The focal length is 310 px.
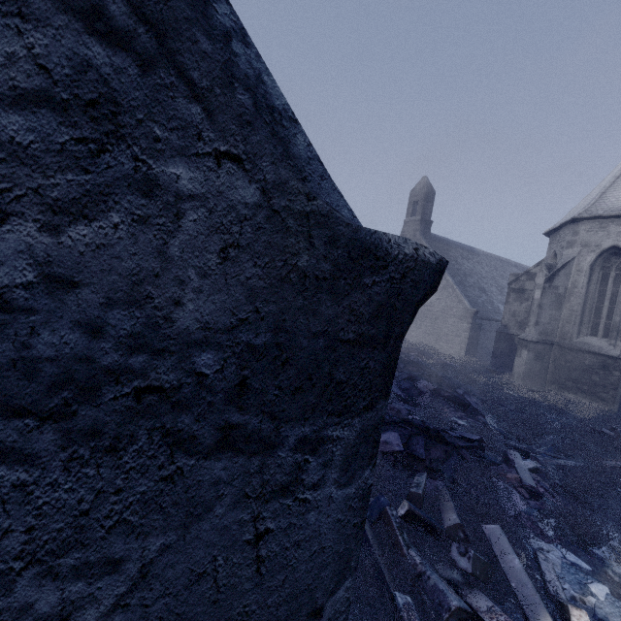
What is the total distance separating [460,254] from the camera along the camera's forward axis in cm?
2605

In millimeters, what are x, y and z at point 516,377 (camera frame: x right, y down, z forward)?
(8866, 2900, 13352)

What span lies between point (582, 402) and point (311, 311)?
15.2m

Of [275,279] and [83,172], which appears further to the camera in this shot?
[275,279]

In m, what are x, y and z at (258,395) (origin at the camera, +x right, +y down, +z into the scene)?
(-0.18, 0.29, 1.05)

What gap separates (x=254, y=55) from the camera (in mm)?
983

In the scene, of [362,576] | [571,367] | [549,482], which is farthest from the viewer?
[571,367]

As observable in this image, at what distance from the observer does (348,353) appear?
3.89 feet

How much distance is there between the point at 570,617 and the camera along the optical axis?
303cm

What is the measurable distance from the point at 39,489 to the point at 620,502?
27.1ft

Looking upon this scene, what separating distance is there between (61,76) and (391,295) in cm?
115

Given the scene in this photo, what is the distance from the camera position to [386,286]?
123 cm

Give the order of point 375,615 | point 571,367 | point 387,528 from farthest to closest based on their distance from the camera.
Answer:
point 571,367 → point 387,528 → point 375,615

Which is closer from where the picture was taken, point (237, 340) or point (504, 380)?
point (237, 340)

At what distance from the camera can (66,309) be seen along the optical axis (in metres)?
0.79

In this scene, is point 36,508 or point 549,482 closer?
point 36,508

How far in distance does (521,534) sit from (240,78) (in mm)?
5684

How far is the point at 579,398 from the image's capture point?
1223cm

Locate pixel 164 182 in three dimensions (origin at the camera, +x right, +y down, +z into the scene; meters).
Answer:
(-0.40, -0.35, 0.84)

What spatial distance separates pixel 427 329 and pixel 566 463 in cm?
1619

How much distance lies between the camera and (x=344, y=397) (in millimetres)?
1211

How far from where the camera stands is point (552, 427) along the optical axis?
8750 mm

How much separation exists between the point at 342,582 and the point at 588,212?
1647 centimetres
